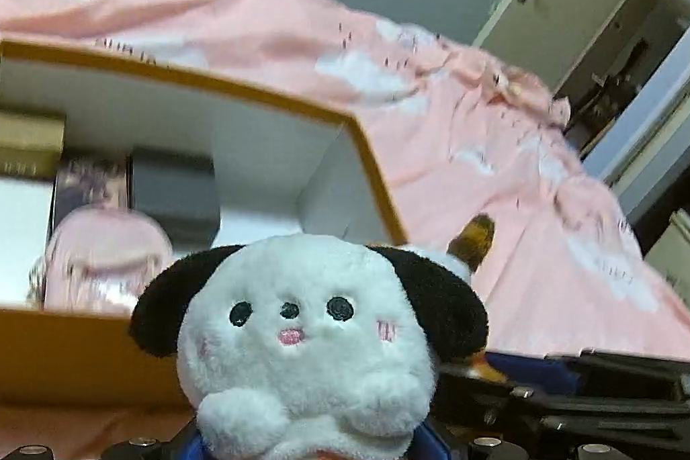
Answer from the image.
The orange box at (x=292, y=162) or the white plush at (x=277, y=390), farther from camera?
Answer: orange box
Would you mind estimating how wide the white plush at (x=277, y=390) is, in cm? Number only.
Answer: 6.8
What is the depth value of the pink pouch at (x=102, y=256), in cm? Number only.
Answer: 27.7
